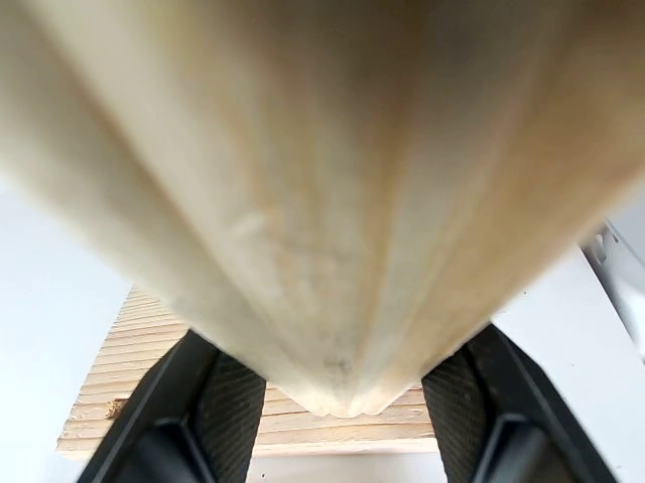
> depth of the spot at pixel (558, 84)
36 millimetres
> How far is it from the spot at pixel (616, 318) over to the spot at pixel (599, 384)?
48 millimetres
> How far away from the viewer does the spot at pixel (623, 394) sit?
162 millimetres
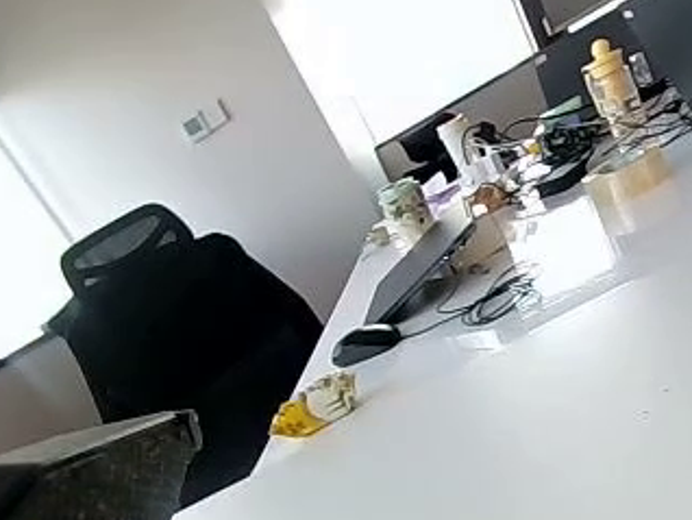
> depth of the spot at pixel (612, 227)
813 millimetres
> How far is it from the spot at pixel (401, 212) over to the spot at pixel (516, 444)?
794 millimetres
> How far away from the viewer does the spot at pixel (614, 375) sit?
470 millimetres
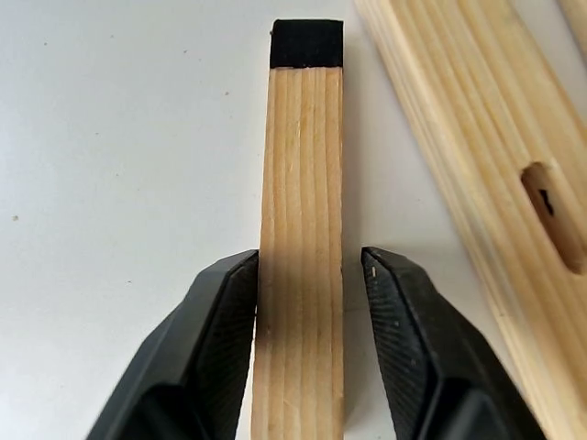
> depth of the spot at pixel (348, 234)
108 millimetres
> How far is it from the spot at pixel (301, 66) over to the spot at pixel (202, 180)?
57 millimetres
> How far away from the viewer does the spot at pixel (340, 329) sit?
87 millimetres
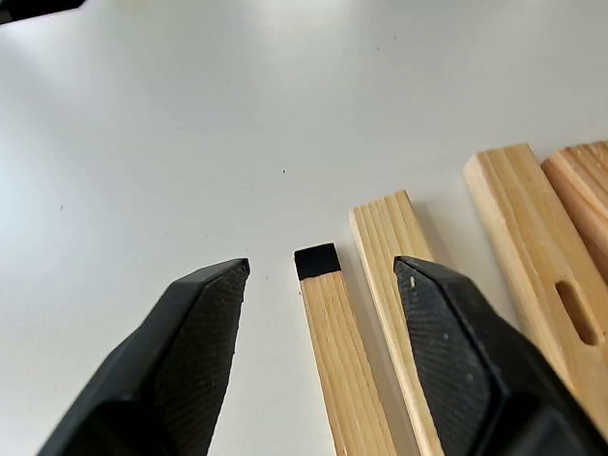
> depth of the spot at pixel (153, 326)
61 millimetres
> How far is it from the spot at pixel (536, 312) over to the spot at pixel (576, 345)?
20 millimetres
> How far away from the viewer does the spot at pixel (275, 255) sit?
189 millimetres
